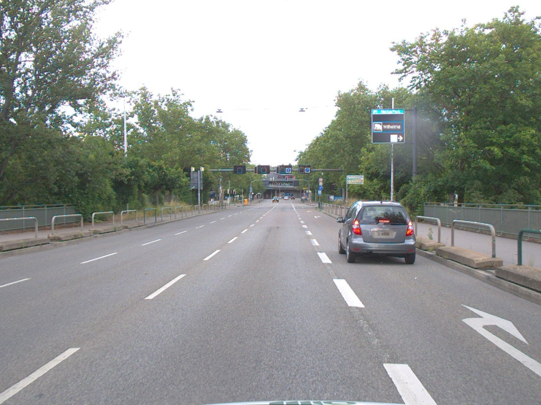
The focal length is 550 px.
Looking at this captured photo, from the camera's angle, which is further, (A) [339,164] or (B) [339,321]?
(A) [339,164]

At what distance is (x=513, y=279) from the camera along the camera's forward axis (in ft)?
32.8

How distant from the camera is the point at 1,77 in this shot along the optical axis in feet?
94.3

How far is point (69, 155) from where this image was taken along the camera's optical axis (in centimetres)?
3188

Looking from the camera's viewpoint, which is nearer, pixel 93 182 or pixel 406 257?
pixel 406 257

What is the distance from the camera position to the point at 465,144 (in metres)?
30.2

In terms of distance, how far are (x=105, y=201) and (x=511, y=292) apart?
33273mm

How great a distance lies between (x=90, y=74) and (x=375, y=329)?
27.5m

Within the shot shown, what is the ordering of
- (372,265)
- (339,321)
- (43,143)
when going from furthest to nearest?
(43,143) > (372,265) > (339,321)

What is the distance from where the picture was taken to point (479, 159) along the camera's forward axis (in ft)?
99.7

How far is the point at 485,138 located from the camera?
31.9 metres

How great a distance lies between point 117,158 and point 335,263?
23.6 meters

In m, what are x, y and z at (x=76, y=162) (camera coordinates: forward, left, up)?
(31.69, 11.14, 2.18)

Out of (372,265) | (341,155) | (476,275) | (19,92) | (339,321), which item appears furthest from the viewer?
(341,155)

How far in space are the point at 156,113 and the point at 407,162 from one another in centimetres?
3964

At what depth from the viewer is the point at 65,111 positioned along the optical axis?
1174 inches

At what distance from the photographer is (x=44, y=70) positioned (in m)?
29.0

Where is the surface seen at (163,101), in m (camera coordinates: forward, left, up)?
(70.11, 13.73, 12.37)

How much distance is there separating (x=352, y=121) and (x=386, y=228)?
61140 millimetres

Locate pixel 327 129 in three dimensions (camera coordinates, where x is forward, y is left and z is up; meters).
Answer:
(77.90, -8.19, 10.04)

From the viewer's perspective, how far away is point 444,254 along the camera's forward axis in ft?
47.1

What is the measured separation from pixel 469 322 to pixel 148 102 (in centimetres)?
6664

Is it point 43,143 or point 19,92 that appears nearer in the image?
point 43,143
